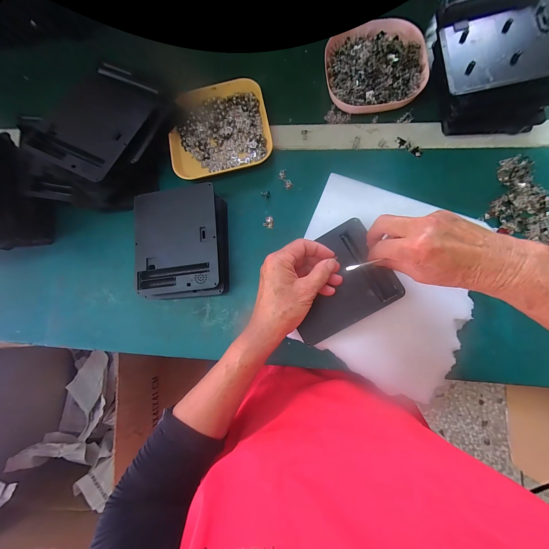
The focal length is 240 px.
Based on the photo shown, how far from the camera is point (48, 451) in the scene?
657mm

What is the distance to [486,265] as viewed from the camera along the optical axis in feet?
0.681

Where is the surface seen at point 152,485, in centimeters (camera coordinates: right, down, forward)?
(-11.0, 19.0, 21.9)

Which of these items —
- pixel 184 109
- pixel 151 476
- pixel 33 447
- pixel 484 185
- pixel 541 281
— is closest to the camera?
pixel 541 281

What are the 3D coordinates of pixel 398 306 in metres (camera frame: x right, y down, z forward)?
(0.153, 0.040, 0.300)

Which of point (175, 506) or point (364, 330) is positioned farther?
point (364, 330)

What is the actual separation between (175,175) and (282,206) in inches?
6.24

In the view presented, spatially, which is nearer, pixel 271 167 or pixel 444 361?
pixel 444 361

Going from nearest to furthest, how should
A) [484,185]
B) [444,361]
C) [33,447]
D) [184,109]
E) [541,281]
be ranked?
[541,281] → [444,361] → [484,185] → [184,109] → [33,447]

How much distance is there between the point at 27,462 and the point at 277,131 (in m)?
0.991

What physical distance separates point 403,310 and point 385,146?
227 millimetres

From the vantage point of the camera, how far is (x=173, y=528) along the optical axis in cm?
20.1

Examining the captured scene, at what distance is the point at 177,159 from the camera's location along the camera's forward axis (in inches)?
13.98

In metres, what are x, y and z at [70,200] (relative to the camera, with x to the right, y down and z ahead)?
(-0.294, -0.107, 0.351)

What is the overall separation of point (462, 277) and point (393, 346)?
119 mm

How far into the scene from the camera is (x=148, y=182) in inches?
13.89

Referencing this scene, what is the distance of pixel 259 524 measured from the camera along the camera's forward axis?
0.172m

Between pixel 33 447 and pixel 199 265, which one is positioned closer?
pixel 199 265

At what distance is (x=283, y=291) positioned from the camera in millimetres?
240

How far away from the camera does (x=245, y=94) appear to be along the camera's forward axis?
1.207 feet

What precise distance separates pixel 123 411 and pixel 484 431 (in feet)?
3.948

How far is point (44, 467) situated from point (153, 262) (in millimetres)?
757

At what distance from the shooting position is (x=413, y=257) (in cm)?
22.6
